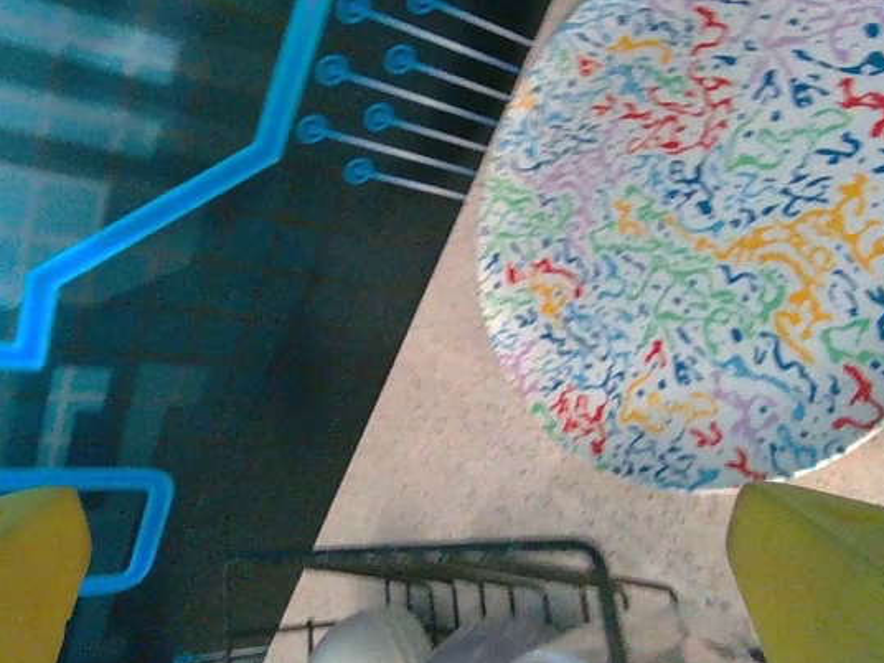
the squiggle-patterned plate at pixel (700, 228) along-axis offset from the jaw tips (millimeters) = 197
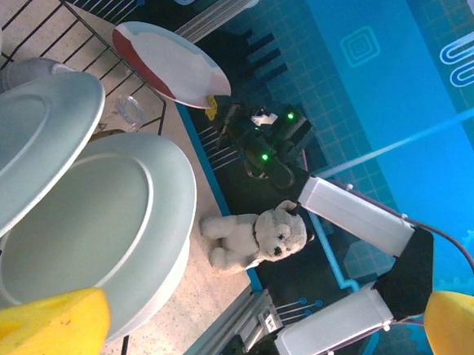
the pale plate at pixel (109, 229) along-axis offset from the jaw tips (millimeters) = 174
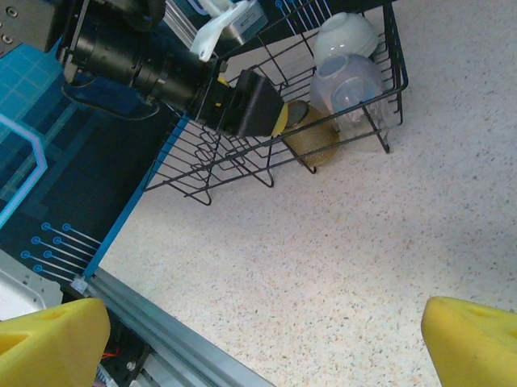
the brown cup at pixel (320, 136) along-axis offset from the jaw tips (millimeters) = 352
